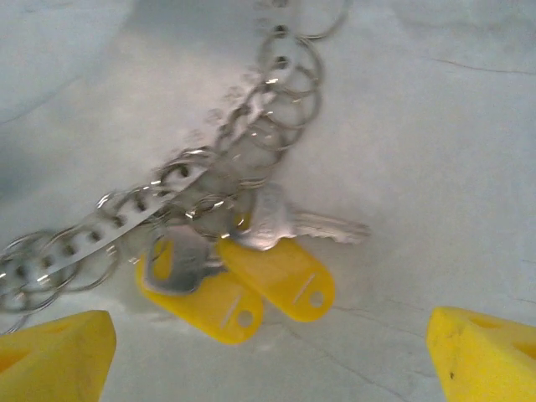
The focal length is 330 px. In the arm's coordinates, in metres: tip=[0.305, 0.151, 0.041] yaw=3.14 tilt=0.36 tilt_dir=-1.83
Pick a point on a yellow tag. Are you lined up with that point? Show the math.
Yellow tag: at (286, 274)
Going straight down, the gripper lands at: (262, 292)
Offset right in the image ≈ 0.008 m
Offset up in the image ≈ 0.006 m
Image right, in the arm's axes = (cos(yaw), sin(yaw)) = (cos(3.14), sin(3.14)) = (-1.000, 0.002)
Image up, in the arm's axes = (-sin(yaw), cos(yaw)) = (-0.002, -1.000)
Move = offset right * image right + offset up * image up = 0.008 * (-1.000, 0.002) + 0.006 * (-0.002, -1.000) = (-0.008, -0.006) m
New position = tip + move = (0.305, 0.151) + (-0.008, -0.006) = (0.297, 0.145) m
Distance to move = sqrt((-0.008)^2 + (-0.006)^2) = 0.010 m
Lined up (within 0.02 m)? 0.010 < 0.02, so yes
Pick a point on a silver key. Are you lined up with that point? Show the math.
Silver key: at (276, 219)
Going straight down, the gripper lands at: (262, 292)
Offset right in the image ≈ 0.005 m
Offset up in the image ≈ 0.026 m
Image right, in the arm's axes = (cos(yaw), sin(yaw)) = (cos(3.14), sin(3.14)) = (-1.000, 0.002)
Image up, in the arm's axes = (-sin(yaw), cos(yaw)) = (-0.002, -1.000)
Move = offset right * image right + offset up * image up = 0.005 * (-1.000, 0.002) + 0.026 * (-0.002, -1.000) = (-0.005, -0.026) m
New position = tip + move = (0.305, 0.151) + (-0.005, -0.026) = (0.300, 0.125) m
Distance to move = sqrt((-0.005)^2 + (-0.026)^2) = 0.026 m
Lined up (within 0.02 m)? 0.026 >= 0.02, so no
